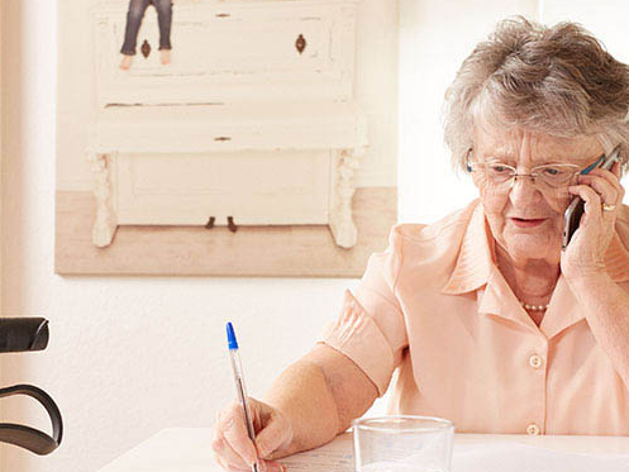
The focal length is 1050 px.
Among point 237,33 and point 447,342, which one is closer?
point 447,342

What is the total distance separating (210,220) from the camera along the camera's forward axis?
276cm

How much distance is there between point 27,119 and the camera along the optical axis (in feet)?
9.33

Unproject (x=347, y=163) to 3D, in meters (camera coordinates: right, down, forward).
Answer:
(0.08, -0.19, 2.71)

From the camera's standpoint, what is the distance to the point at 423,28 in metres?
2.73

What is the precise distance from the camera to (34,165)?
2842mm

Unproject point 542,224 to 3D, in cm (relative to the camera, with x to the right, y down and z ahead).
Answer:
(36, -2, 170)

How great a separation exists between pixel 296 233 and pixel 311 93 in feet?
1.21

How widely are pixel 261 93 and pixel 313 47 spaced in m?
0.18

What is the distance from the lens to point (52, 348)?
2.83 metres

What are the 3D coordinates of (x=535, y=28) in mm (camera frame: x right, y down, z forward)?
(369, -348, 1765)

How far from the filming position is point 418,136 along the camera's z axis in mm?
2726

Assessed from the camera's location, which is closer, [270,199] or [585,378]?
[585,378]

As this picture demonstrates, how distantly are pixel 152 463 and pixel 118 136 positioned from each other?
5.41 ft

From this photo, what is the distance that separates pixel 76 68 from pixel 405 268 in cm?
140

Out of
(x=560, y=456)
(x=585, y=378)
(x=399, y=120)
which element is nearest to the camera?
(x=560, y=456)

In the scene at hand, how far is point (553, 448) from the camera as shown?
1330 mm

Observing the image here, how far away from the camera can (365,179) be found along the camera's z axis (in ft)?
8.88

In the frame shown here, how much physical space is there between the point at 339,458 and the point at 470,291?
0.53 meters

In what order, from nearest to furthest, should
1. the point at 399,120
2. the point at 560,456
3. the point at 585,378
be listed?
the point at 560,456 < the point at 585,378 < the point at 399,120

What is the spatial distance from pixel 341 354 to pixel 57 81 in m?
1.50

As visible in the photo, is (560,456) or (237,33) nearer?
(560,456)

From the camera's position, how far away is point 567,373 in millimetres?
1678
